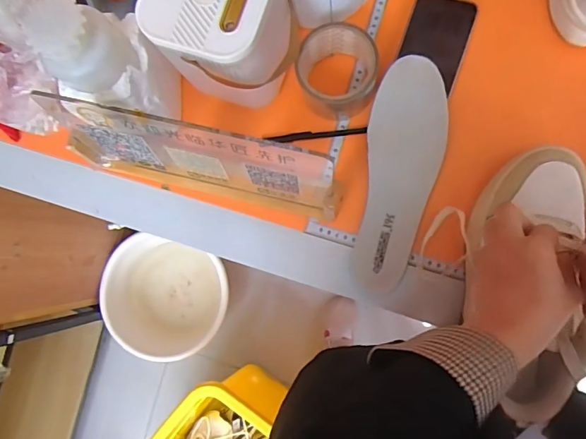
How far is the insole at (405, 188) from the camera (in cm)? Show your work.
Edge pixels: (415, 54), (385, 293)
Actual size ≈ 27.2 cm
Apparent size = sqrt((415 - 385)^2 + (293 - 54)^2) = 241 px
Focal length ≈ 450 px
Depth = focal length * actual size / apparent size = 450 * 27.2 / 241 = 50.8 cm
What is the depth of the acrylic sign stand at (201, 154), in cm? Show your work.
Edge pixels: (34, 100), (332, 168)
Actual size ≈ 32.2 cm
Apparent size = sqrt((332 - 34)^2 + (168 - 100)^2) = 306 px
Depth = focal length * actual size / apparent size = 450 * 32.2 / 306 = 47.4 cm
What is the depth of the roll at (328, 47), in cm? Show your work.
Edge pixels: (336, 22), (336, 117)
Actual size ≈ 10.8 cm
Apparent size = 117 - 22 = 95 px
Depth = focal length * actual size / apparent size = 450 * 10.8 / 95 = 51.2 cm
